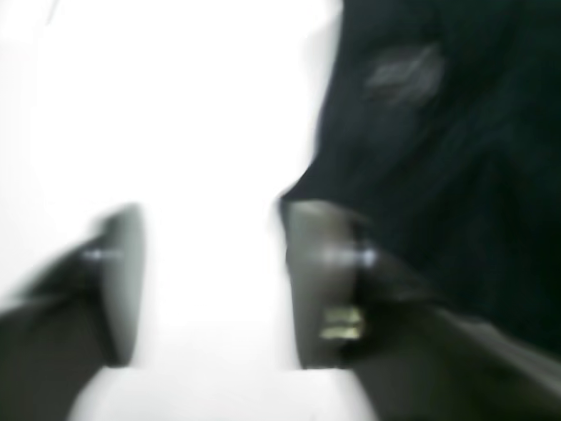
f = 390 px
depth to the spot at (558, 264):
7.7 inches
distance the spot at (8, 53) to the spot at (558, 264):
21.6 inches
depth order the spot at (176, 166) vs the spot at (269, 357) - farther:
The spot at (176, 166)
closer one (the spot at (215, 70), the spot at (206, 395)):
The spot at (206, 395)
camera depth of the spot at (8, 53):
16.8 inches
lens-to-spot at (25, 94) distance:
15.9 inches
